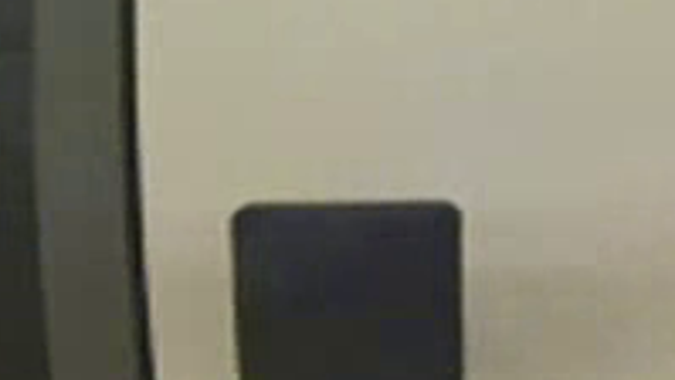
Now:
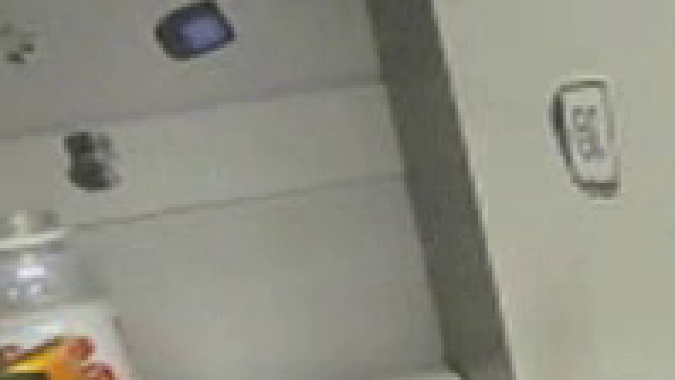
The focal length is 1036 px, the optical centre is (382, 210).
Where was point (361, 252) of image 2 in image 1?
out of view
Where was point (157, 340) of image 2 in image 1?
out of view
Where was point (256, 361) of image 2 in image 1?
out of view
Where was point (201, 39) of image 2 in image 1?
out of view
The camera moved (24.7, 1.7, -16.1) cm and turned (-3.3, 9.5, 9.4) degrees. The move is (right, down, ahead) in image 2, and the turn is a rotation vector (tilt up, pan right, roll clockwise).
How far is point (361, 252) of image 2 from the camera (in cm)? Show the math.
Same point in image 1: out of view, so can't triangulate
Depth by eye ≈ 77.7 cm
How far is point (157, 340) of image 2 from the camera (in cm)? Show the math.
Same point in image 1: out of view, so can't triangulate
Depth by eye ≈ 74.7 cm
